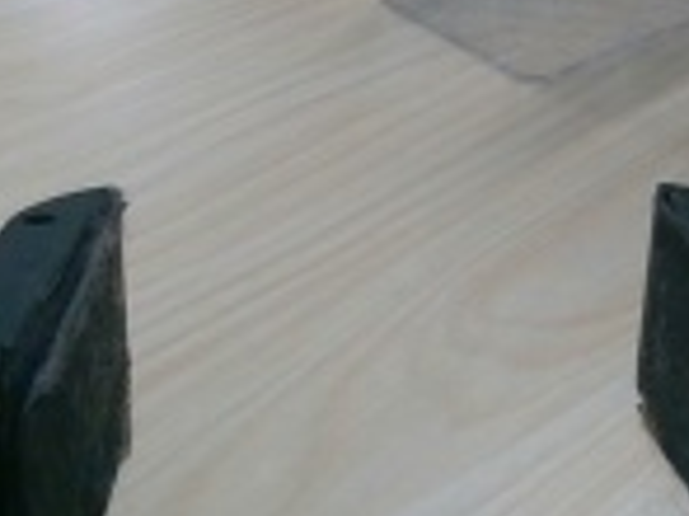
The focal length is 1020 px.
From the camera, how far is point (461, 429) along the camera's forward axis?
22.2cm

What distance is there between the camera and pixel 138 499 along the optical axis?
204 mm

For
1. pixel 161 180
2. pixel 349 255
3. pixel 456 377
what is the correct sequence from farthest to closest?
pixel 161 180, pixel 349 255, pixel 456 377

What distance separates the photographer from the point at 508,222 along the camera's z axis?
27.9 cm

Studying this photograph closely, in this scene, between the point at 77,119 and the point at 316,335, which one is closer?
the point at 316,335

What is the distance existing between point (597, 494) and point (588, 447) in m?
0.012

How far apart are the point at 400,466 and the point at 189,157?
0.124 metres

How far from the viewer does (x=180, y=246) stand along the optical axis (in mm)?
264

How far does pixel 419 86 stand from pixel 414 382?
0.133 m

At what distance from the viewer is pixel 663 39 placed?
36.5cm

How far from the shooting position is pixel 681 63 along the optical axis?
355 millimetres

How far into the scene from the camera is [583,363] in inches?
9.38

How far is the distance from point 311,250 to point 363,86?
87 millimetres

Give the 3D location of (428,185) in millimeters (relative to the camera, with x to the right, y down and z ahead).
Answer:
(24, -21, 290)

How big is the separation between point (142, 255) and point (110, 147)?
0.052 metres

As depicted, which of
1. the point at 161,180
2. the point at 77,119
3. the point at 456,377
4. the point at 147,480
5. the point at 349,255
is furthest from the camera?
the point at 77,119

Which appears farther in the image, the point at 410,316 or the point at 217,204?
the point at 217,204

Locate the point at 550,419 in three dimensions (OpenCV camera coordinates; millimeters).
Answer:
(44, 35, 224)

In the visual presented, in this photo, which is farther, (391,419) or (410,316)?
(410,316)

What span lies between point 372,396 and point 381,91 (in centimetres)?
13.4

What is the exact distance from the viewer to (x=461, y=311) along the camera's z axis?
0.821 ft

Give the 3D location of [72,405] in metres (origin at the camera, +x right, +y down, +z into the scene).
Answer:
(-0.022, 0.012, 0.083)

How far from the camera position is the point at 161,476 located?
0.208 m
